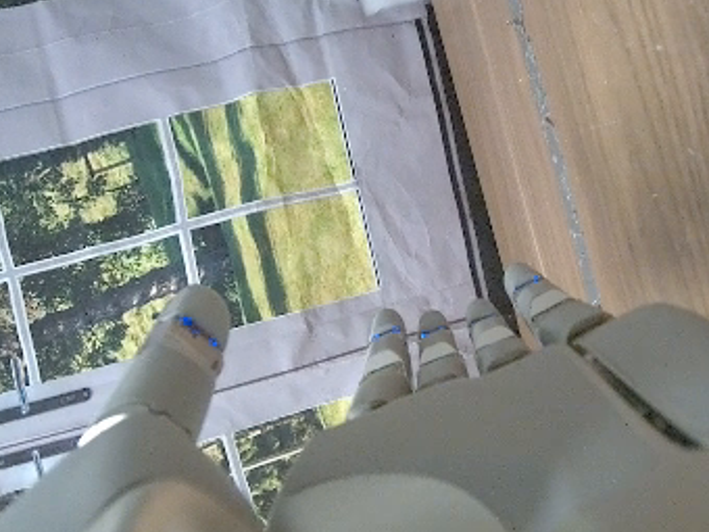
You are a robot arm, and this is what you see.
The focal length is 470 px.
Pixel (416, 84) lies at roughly 54.1 cm from the camera.
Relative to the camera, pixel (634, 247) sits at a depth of 19.8 cm.
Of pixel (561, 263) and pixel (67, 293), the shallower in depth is pixel (561, 263).
